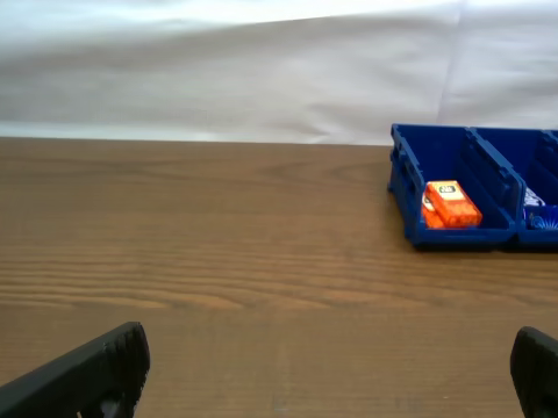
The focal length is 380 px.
1. Give me the direct distance from the tray at (406,174) to the orange candy at (450,203).
5.7 centimetres.
2. Guess the length of the orange candy.
6.0 centimetres.
